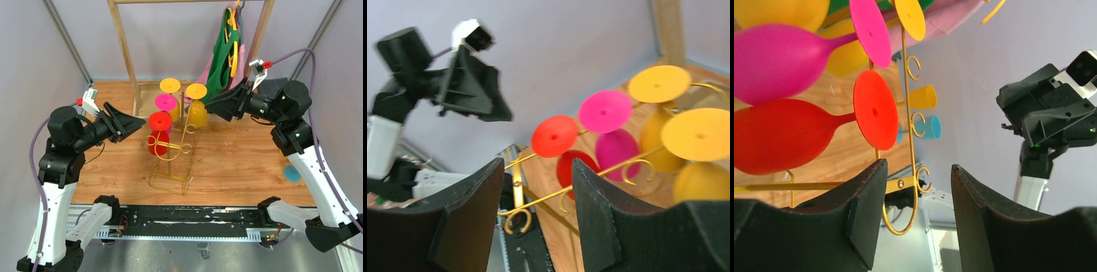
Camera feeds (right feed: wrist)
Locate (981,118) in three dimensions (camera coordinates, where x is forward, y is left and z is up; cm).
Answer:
(85.6, -24.2, 7.7)

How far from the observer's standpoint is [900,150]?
0.87 metres

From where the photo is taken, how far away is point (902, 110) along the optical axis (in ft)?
3.00

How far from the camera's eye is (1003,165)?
84.5 cm

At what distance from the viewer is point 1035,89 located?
343mm

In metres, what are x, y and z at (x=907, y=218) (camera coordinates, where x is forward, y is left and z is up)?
(0.832, 0.044, -0.303)

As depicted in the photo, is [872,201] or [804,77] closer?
[872,201]

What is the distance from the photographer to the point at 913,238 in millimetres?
872

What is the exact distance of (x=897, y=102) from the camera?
86.1 cm

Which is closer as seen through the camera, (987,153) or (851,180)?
(851,180)

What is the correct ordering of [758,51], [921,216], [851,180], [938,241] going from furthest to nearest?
[938,241]
[921,216]
[758,51]
[851,180]

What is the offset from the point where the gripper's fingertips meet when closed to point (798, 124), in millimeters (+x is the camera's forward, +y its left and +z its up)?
(65, 117, 32)

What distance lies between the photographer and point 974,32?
81.8 cm

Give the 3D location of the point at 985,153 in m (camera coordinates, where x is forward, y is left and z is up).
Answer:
(0.871, -0.262, -0.062)

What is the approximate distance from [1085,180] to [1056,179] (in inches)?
3.39

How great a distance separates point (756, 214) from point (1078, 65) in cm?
42.2

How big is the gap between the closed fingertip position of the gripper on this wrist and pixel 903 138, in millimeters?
745

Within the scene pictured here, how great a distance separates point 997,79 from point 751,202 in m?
0.86

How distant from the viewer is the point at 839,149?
0.60 meters

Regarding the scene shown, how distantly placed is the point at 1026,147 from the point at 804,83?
1.368 ft

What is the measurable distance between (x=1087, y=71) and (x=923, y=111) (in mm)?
673

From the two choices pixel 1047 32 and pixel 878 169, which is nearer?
pixel 878 169

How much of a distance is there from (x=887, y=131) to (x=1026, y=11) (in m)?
0.77

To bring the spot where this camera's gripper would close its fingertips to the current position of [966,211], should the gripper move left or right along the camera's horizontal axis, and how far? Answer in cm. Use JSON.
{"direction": "right", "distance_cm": 2.1}

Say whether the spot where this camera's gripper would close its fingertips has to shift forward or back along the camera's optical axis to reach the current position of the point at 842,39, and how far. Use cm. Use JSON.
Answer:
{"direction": "forward", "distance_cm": 7.2}

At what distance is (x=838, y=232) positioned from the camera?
0.06 metres

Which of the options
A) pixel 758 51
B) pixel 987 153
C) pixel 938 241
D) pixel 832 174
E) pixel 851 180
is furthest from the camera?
pixel 938 241
